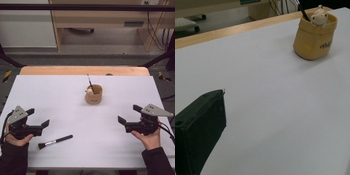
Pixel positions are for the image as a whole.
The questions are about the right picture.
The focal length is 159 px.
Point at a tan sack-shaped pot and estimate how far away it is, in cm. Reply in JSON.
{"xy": [315, 40], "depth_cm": 31.1}
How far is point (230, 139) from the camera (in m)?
0.204
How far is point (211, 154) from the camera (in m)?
0.190
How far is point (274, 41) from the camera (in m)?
0.397
